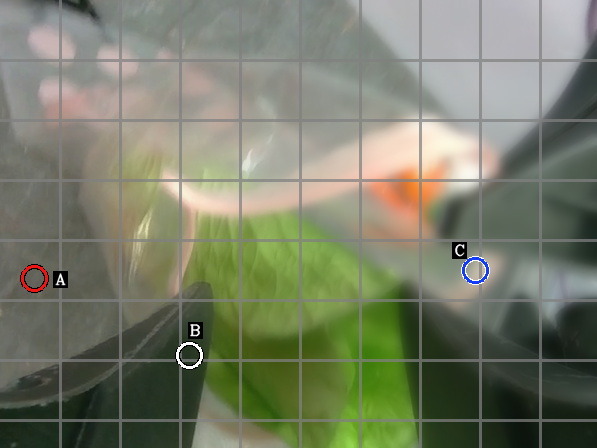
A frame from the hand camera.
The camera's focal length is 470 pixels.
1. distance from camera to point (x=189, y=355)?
Around 0.119 m.
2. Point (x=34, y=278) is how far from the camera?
The depth is 0.317 m.
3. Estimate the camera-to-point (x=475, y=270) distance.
The camera is 0.166 m from point (x=475, y=270).
